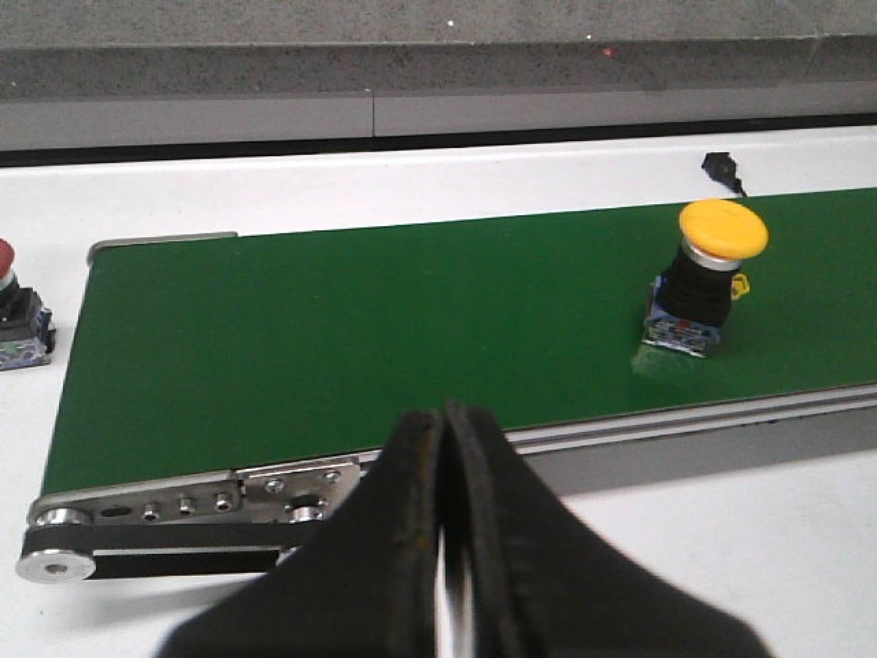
**Question:** Hey, how wide's the yellow button at x=720, y=226?
a: 141 mm b: 40 mm c: 75 mm
**Answer:** b

**Question:** the depth at the yellow button at x=720, y=226?
a: 169 mm b: 310 mm
**Answer:** b

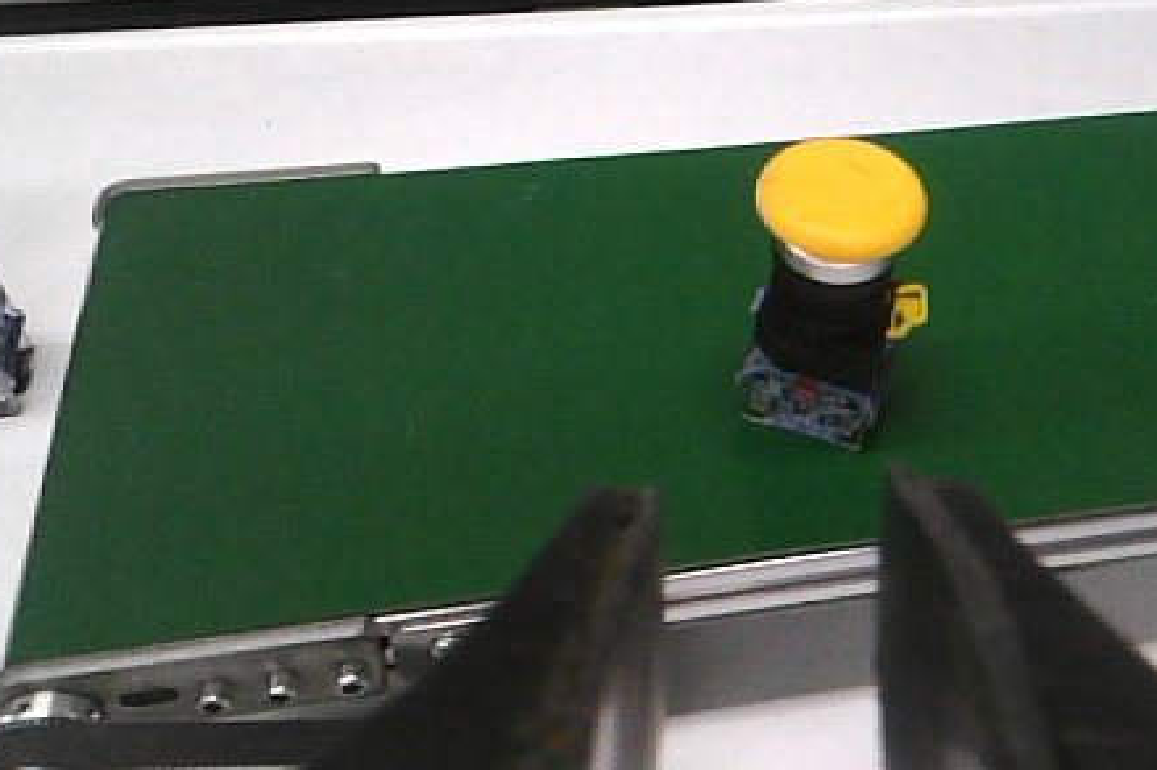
**Question:** the depth at the yellow button at x=844, y=201?
a: 556 mm b: 286 mm
**Answer:** b

